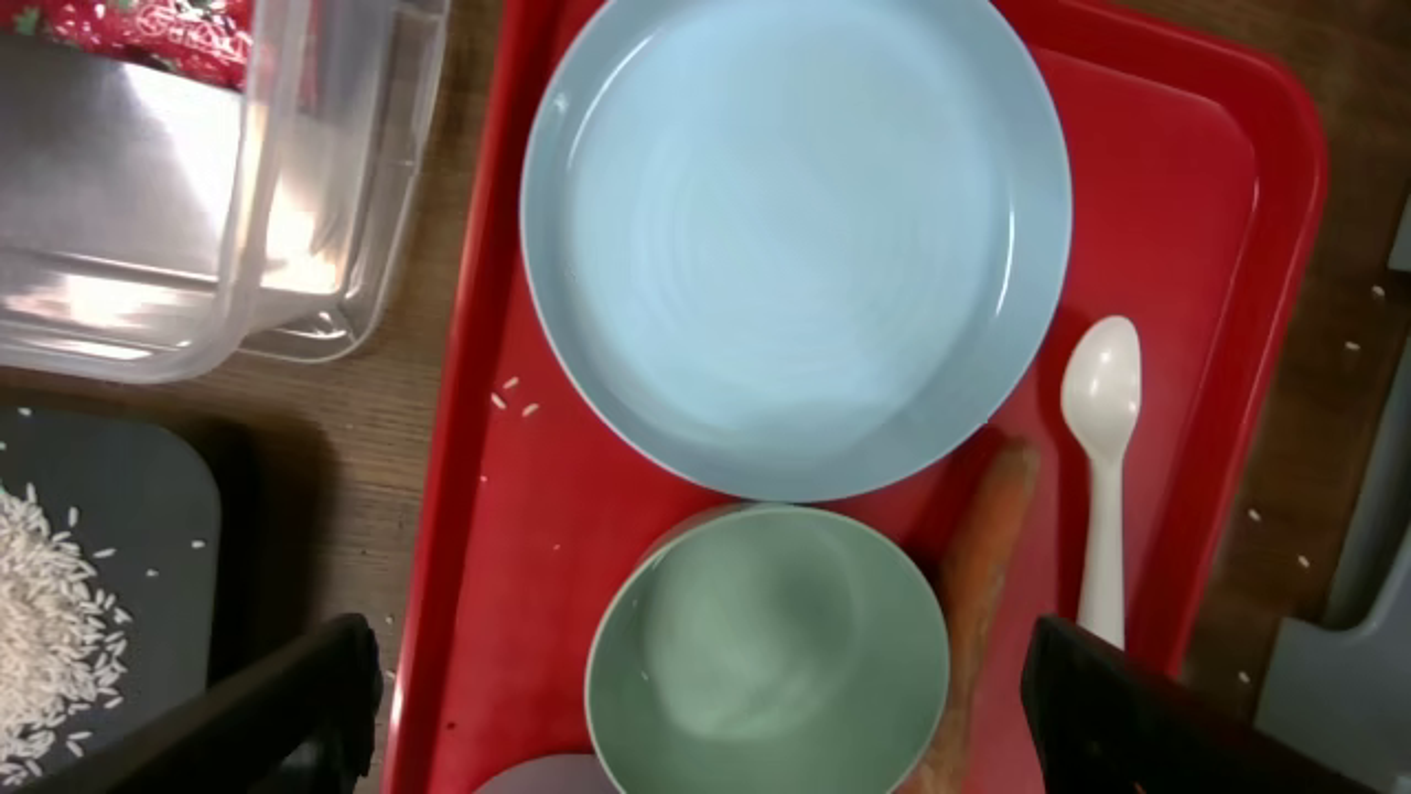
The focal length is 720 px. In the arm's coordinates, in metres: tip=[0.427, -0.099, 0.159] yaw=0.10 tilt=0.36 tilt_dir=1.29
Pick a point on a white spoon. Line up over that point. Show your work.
White spoon: pixel (1105, 365)
Where the gripper would land: (642, 445)
Offset right in the image ≈ 0.175 m
Offset up in the image ≈ 0.026 m
Image right, in the arm's axes = (cos(yaw), sin(yaw)) = (cos(0.10), sin(0.10)) = (0.995, 0.100)
Image up, in the arm's axes = (-sin(yaw), cos(yaw)) = (-0.100, 0.995)
Move = offset right × image right + offset up × image up = 0.175 × (0.995, 0.100) + 0.026 × (-0.100, 0.995) = (0.172, 0.043) m
Target = tip + move = (0.427, -0.099) + (0.172, 0.043) = (0.599, -0.056) m
Length of the move = √(0.172² + 0.043²) = 0.177 m
Lined up already (within 0.02 m)? 0.177 ≥ 0.02, so no
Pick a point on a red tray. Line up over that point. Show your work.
Red tray: pixel (1193, 133)
Where the gripper would land: (642, 445)
Offset right in the image ≈ 0.210 m
Offset up in the image ≈ 0.114 m
Image right, in the arm's axes = (cos(yaw), sin(yaw)) = (cos(0.10), sin(0.10)) = (0.995, 0.100)
Image up, in the arm's axes = (-sin(yaw), cos(yaw)) = (-0.100, 0.995)
Move = offset right × image right + offset up × image up = 0.210 × (0.995, 0.100) + 0.114 × (-0.100, 0.995) = (0.198, 0.134) m
Target = tip + move = (0.427, -0.099) + (0.198, 0.134) = (0.625, 0.035) m
Length of the move = √(0.198² + 0.134²) = 0.239 m
Lined up already (within 0.02 m)? 0.239 ≥ 0.02, so no
